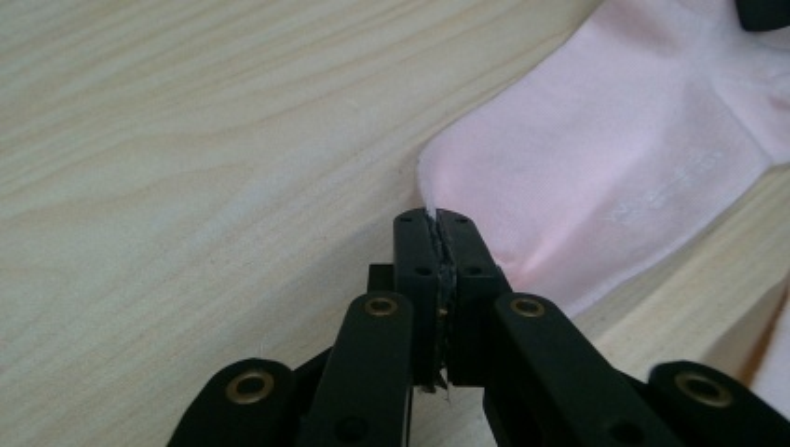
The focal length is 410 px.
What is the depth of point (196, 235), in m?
0.121
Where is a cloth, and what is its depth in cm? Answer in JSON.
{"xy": [593, 166], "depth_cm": 12.7}
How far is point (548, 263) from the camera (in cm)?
11.0
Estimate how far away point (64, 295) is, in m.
0.112
